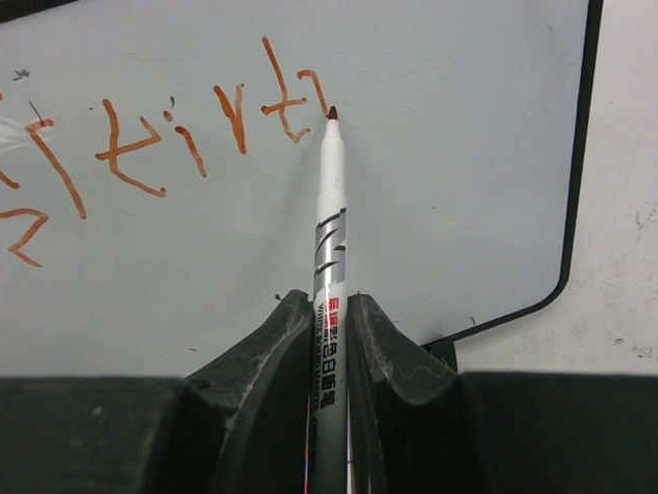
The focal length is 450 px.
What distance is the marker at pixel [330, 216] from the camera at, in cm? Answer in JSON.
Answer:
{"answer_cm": 13.9}
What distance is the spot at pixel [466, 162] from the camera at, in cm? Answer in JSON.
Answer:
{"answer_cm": 18.5}
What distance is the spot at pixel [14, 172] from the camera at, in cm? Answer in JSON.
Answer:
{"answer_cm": 14.8}
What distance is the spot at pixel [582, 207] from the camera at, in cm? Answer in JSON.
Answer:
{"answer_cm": 30.2}
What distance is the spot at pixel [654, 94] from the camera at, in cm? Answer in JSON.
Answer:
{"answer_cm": 33.6}
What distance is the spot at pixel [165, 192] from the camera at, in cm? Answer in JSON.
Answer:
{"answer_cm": 16.5}
